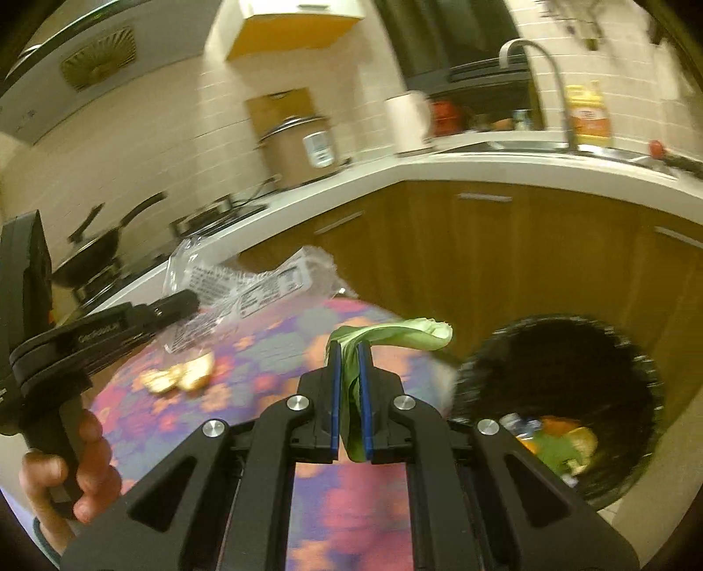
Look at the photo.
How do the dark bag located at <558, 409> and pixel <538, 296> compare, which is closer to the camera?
The dark bag located at <558, 409>.
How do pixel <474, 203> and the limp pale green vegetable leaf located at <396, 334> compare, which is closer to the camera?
The limp pale green vegetable leaf located at <396, 334>.
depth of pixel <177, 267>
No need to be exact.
Around 18 centimetres.
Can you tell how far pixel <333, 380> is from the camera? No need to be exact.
Around 9 centimetres.
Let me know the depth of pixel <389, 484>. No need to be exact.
Around 15 centimetres.
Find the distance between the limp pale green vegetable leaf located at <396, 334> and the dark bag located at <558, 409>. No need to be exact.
Around 39 centimetres.
